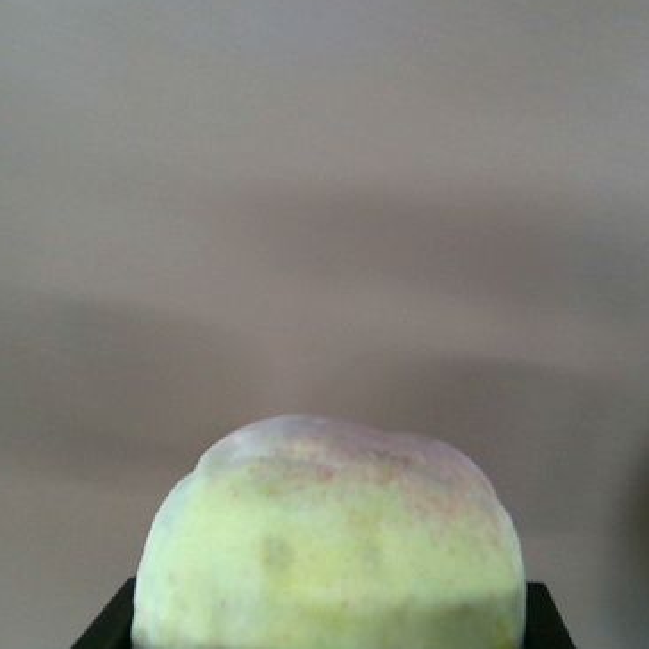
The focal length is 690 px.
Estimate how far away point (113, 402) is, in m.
0.253
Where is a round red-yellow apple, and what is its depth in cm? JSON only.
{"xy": [330, 592], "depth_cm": 11.2}
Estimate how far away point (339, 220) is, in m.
0.236
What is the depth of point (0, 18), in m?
0.209
